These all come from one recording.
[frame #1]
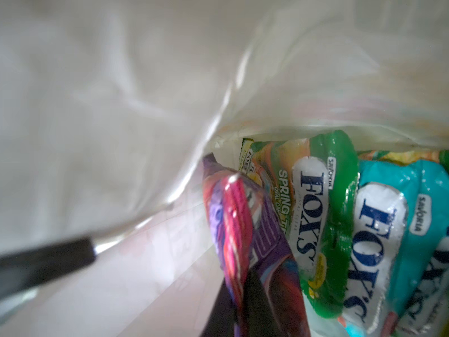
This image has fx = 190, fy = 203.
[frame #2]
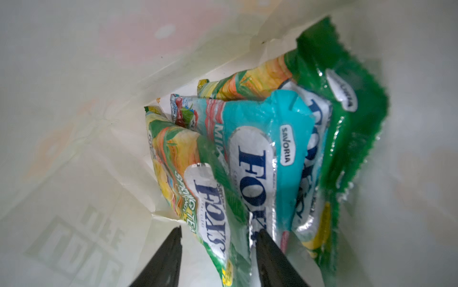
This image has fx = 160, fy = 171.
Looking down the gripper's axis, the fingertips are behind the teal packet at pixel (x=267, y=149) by 13 mm.
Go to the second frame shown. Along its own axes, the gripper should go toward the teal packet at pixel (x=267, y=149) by 27 mm to the right and 47 mm up.
